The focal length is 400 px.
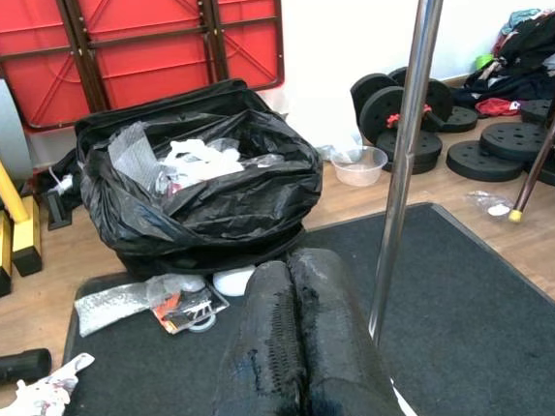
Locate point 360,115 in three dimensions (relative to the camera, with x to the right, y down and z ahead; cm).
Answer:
(27.8, -31.1, 131.9)

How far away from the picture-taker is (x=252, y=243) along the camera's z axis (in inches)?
31.92

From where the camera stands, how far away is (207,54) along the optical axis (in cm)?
123.6

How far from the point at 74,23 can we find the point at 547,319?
1.307 meters

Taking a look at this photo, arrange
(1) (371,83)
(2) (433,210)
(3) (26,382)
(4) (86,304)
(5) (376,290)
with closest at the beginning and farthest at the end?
(5) (376,290)
(3) (26,382)
(4) (86,304)
(2) (433,210)
(1) (371,83)

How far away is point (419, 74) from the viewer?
0.336m

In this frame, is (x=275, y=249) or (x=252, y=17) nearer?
(x=275, y=249)

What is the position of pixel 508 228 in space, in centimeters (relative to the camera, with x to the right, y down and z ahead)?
(57.3, 5.1, 98.7)

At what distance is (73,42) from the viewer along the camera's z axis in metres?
1.046

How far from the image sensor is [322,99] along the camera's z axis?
4.247ft

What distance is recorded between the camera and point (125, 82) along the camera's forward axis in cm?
119.5

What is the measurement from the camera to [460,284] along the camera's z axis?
84.2cm

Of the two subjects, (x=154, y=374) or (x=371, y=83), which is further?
(x=371, y=83)

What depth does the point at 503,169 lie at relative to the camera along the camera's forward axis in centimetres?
114.1

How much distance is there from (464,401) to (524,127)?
100.1 cm

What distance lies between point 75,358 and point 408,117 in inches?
28.05

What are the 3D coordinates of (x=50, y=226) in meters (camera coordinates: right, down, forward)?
(-0.652, 0.054, 1.113)

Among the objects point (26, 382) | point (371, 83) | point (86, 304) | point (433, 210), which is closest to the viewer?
point (26, 382)

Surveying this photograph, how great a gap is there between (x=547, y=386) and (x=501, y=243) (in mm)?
371

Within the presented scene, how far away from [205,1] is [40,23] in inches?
18.01

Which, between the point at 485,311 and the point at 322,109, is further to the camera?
the point at 322,109

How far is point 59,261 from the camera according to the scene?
3.260 ft

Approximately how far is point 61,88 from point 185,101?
1.391 feet
